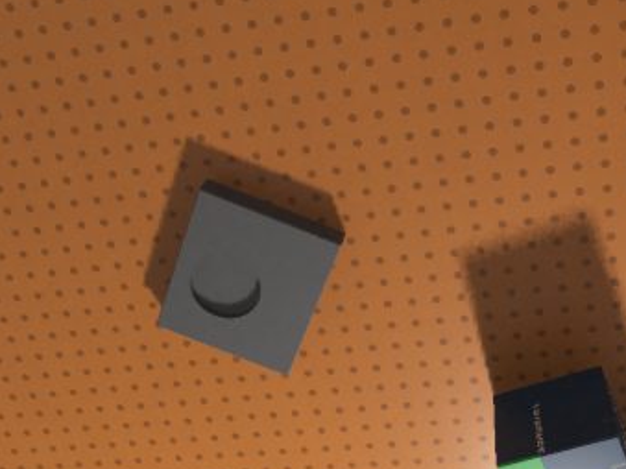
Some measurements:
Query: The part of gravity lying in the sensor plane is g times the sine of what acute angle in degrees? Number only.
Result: 28
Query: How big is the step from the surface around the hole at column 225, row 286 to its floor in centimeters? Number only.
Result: 0.3
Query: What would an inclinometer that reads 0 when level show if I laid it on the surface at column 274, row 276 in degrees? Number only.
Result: 0
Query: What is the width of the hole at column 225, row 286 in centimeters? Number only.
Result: 3.1
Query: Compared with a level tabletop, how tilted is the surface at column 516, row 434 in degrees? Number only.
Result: 90
